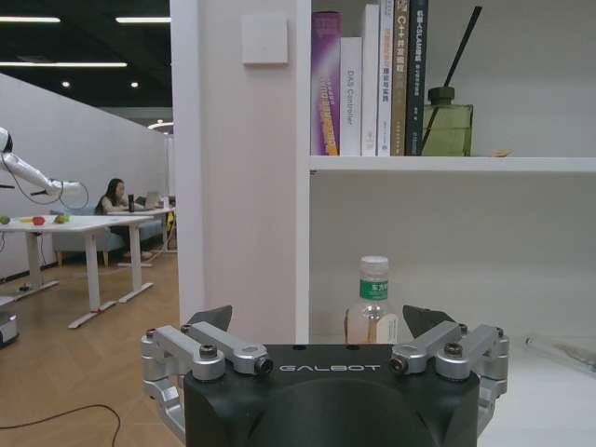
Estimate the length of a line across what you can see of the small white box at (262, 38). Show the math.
True span ≈ 8.6 cm
Opposite edges: (242, 38), (287, 38)
Apparent span = 287 - 242 = 45 px
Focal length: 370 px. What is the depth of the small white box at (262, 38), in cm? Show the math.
Depth = focal length * true span / apparent span = 370 * 8.6 / 45 = 70.7 cm
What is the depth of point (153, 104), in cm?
585.9
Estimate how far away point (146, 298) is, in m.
3.369
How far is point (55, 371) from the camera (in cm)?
208.9
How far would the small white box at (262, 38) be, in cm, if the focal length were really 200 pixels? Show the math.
Depth = focal length * true span / apparent span = 200 * 8.6 / 45 = 38.2 cm
